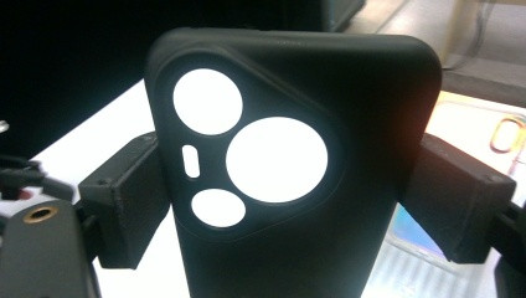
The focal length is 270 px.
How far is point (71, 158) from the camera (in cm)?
48.6
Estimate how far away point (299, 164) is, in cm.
8.2
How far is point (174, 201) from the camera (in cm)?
9.0
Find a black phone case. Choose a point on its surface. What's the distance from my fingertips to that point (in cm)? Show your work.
Where the fingertips would meet: pixel (283, 164), depth ≈ 11.2 cm
Black phone case: pixel (347, 83), depth ≈ 7.2 cm
Ahead = object depth − fingertip depth = 7.2 − 11.2 = -4.0 cm
Right of the fingertips ≈ 1.4 cm
Down from the fingertips ≈ -2.4 cm
Straight-line distance = √(ahead² + right² + down²) = √((-4.0)² + 1.4² + (-2.4)²) = 4.9 cm
